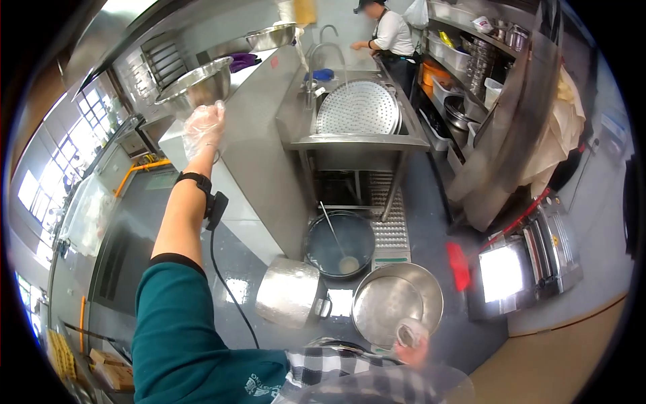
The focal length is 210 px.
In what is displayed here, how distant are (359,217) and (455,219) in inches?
28.32

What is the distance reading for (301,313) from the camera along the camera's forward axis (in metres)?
0.798

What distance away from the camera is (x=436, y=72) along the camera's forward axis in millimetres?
1662

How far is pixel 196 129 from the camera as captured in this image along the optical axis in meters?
0.351

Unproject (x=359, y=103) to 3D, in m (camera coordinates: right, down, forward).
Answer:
(0.211, -0.597, 1.085)

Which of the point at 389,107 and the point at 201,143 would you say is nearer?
the point at 201,143

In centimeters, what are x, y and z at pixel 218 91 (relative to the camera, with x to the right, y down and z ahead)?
(-26.8, -29.2, 41.5)

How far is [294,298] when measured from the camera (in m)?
0.831

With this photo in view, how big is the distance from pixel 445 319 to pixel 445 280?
35.2 centimetres

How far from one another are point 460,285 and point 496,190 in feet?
2.621

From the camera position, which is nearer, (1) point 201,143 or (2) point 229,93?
(1) point 201,143

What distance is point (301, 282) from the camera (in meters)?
0.869

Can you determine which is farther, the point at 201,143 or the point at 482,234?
the point at 482,234

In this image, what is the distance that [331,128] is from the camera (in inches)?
45.01

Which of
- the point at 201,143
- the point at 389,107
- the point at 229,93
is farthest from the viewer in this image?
the point at 389,107

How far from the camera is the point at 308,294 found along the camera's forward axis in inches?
33.45

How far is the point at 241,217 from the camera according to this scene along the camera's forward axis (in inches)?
39.18

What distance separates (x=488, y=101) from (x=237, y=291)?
1.921 meters

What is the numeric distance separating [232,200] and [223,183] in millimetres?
103

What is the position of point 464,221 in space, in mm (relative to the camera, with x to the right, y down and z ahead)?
(887, 96, 1078)

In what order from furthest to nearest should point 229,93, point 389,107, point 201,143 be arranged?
1. point 389,107
2. point 229,93
3. point 201,143

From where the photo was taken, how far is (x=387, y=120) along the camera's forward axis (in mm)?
986

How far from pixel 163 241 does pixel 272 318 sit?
746 mm
